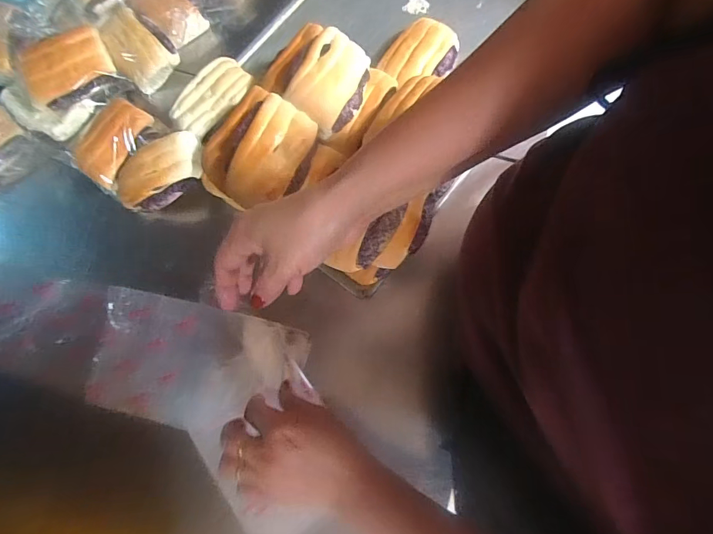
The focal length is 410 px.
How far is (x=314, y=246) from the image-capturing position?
0.884ft

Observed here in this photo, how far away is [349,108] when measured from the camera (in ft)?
1.424

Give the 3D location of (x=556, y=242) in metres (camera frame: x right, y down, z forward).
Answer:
(0.103, -0.013, 0.211)

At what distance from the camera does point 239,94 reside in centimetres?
48.1

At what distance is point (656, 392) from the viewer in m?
0.166

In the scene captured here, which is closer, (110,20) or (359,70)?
(359,70)

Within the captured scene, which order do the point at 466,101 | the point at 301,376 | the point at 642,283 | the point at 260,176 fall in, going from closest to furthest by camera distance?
the point at 642,283 < the point at 466,101 < the point at 260,176 < the point at 301,376

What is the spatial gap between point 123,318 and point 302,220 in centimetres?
29.1

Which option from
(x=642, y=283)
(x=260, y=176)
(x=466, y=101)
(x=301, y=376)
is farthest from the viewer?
(x=301, y=376)

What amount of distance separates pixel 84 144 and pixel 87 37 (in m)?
0.128

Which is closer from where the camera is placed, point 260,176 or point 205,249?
point 260,176

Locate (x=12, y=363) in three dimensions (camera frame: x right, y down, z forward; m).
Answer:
(-0.375, 0.105, 0.448)

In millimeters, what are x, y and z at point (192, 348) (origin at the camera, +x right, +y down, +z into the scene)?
(-176, 87, 442)

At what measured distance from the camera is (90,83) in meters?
0.495

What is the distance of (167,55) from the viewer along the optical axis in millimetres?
507

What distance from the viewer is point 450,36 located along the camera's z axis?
0.509m

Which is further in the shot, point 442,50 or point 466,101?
point 442,50

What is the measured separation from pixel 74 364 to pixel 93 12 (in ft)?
1.437

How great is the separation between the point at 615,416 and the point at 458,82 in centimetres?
19.4

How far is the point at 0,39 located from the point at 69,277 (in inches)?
11.79

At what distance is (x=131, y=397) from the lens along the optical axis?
42.2 centimetres

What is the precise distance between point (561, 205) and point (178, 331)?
387 mm

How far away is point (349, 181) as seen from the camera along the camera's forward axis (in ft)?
0.841
